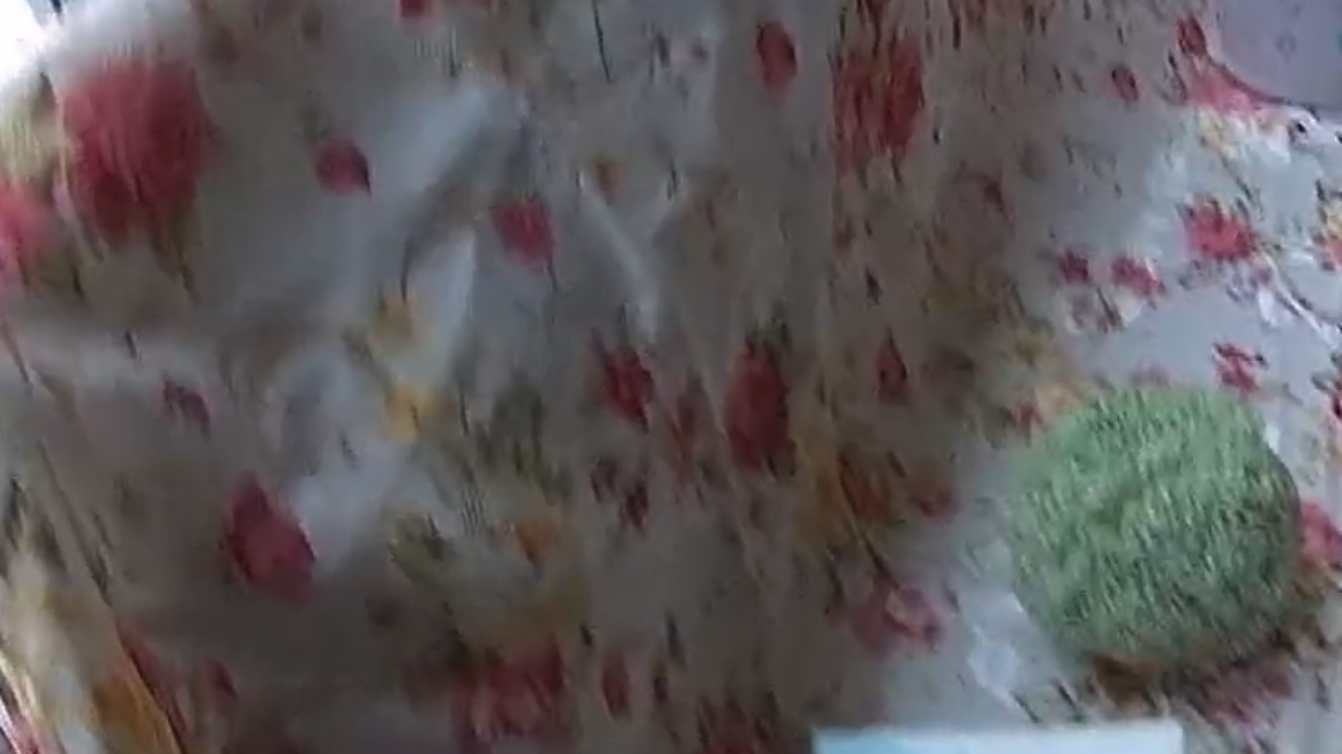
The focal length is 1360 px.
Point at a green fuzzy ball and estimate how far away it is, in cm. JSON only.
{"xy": [1156, 519], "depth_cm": 26.0}
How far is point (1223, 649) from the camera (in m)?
0.27
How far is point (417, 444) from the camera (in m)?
0.21
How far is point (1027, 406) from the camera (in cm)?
35.2
